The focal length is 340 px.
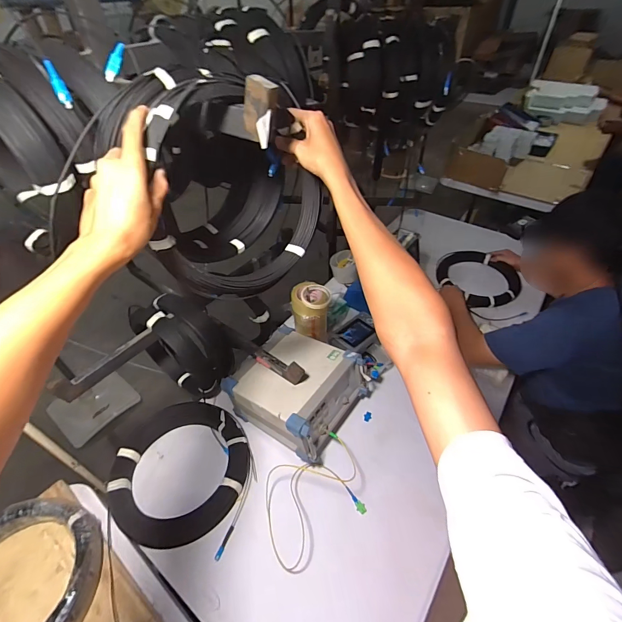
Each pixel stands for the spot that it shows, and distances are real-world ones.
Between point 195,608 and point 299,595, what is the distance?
0.704ft

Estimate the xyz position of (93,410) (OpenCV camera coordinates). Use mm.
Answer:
(-1133, 522, 1766)

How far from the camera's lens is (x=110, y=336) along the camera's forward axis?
8.301ft

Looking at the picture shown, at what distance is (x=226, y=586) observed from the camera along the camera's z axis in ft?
2.344

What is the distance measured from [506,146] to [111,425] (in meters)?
2.852

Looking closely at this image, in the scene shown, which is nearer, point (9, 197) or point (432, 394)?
point (432, 394)

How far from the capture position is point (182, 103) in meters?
0.391

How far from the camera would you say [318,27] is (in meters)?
1.190

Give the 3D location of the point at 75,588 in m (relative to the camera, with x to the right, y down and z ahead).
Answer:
(-0.453, 0.534, 0.650)

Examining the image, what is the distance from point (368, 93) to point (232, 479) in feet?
4.091

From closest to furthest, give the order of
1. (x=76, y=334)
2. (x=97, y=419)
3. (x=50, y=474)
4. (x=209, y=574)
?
1. (x=209, y=574)
2. (x=50, y=474)
3. (x=97, y=419)
4. (x=76, y=334)

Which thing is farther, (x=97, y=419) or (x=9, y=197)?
(x=97, y=419)

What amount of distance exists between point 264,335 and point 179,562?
0.603 meters

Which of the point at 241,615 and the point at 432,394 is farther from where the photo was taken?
the point at 241,615

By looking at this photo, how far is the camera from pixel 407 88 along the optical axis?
1.110 meters

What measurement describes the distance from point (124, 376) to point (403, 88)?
190.3 cm

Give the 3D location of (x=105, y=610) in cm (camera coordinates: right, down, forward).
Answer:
(-40.8, 59.5, 67.2)

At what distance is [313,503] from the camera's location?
814 mm

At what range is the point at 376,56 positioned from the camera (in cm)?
104.4

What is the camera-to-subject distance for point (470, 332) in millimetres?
1147

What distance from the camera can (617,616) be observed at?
18.0cm

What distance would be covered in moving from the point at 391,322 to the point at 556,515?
20.3 centimetres

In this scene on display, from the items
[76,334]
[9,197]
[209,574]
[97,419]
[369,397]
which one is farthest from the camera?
[76,334]
